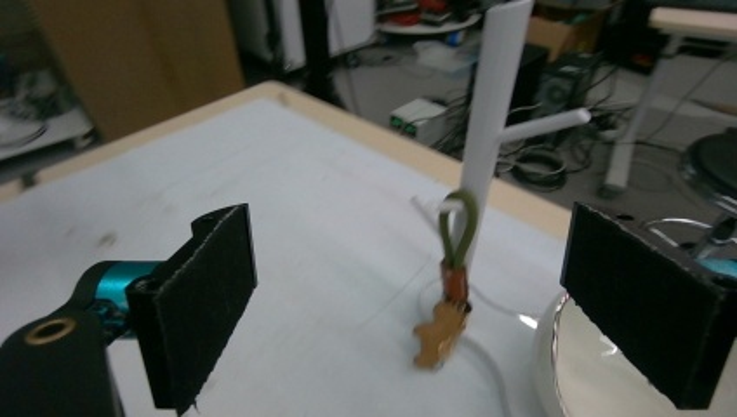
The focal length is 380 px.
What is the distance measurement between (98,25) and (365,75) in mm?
1342

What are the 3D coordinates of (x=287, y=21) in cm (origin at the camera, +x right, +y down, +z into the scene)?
(-42.4, -98.3, 198.5)

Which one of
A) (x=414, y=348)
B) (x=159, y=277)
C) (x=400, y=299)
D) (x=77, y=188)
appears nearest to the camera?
(x=159, y=277)

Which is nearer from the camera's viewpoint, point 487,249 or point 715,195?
point 487,249

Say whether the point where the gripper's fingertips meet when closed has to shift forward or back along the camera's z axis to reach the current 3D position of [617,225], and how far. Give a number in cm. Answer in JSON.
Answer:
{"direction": "back", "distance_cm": 3.3}

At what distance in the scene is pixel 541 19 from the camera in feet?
6.953

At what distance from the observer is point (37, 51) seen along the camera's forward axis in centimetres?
202.4

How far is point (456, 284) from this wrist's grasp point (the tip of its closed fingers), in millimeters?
192

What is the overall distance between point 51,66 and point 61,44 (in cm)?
77.5

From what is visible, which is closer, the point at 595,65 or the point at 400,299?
the point at 400,299

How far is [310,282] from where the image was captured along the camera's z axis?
1.241 feet

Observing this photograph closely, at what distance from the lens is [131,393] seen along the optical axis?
30.0cm

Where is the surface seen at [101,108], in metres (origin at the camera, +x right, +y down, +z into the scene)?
(-1.223, -0.457, 1.722)

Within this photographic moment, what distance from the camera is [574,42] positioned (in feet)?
6.896

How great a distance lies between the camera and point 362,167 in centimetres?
52.4

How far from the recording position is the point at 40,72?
6.720 ft

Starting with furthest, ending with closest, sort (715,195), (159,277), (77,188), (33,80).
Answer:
1. (33,80)
2. (715,195)
3. (77,188)
4. (159,277)

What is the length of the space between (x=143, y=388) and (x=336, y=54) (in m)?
2.332

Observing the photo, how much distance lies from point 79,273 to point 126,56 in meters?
1.657

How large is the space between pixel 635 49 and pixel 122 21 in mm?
2702

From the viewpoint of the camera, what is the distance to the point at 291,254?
0.407m

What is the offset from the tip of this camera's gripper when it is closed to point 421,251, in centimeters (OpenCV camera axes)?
(4.9, 4.0, 29.4)

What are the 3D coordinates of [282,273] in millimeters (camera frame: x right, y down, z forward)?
(-88, 68, 388)

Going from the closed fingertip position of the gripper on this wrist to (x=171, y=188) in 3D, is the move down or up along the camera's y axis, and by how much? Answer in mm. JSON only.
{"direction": "up", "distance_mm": 32}

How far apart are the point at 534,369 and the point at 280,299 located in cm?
22.6

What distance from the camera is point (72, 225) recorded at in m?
0.451
